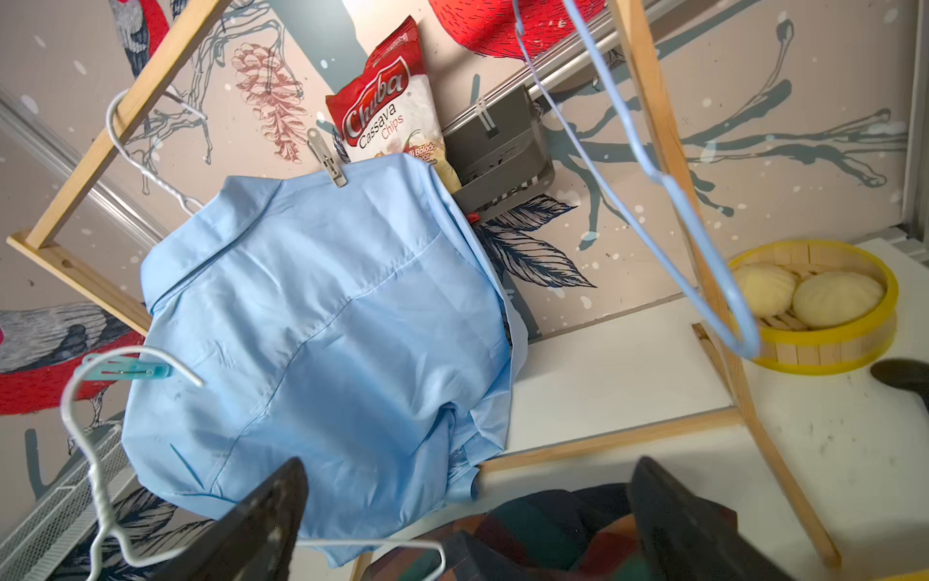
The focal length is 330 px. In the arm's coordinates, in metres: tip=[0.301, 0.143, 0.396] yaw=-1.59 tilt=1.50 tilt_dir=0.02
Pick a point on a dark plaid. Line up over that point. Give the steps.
Dark plaid: pixel (562, 535)
Spot straight below the gripper: below the picture
Offset right in the picture ≈ -0.046 m
Offset up in the picture ≈ 0.088 m
Picture right, in the arm's axes = (cos(yaw), sin(yaw)) = (cos(-1.59), sin(-1.59)) = (-0.019, -1.000)
Picture up, in the arm's axes = (-sin(yaw), cos(yaw)) = (1.000, -0.019)
Move = offset right × picture right + offset up × picture up = -0.046 × (-0.019, -1.000) + 0.088 × (1.000, -0.019) = (0.089, 0.044) m
New position = tip + move = (0.301, 0.143) + (0.089, 0.044) = (0.390, 0.187) m
Distance to move = √(0.089² + 0.044²) = 0.099 m
Lined up already (within 0.02 m)? 0.099 ≥ 0.02, so no
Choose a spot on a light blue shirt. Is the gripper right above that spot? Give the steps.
Light blue shirt: pixel (327, 297)
Spot straight below the gripper: below the picture
Offset right in the picture ≈ -0.182 m
Offset up in the picture ≈ 0.243 m
Picture right, in the arm's axes = (cos(yaw), sin(yaw)) = (cos(-1.59), sin(-1.59)) = (-0.019, -1.000)
Picture up, in the arm's axes = (-sin(yaw), cos(yaw)) = (1.000, -0.019)
Move = offset right × picture right + offset up × picture up = -0.182 × (-0.019, -1.000) + 0.243 × (1.000, -0.019) = (0.246, 0.177) m
New position = tip + move = (0.301, 0.143) + (0.246, 0.177) = (0.547, 0.320) m
Distance to move = √(0.246² + 0.177²) = 0.303 m
Lined up (within 0.02 m)? 0.303 ≥ 0.02, so no
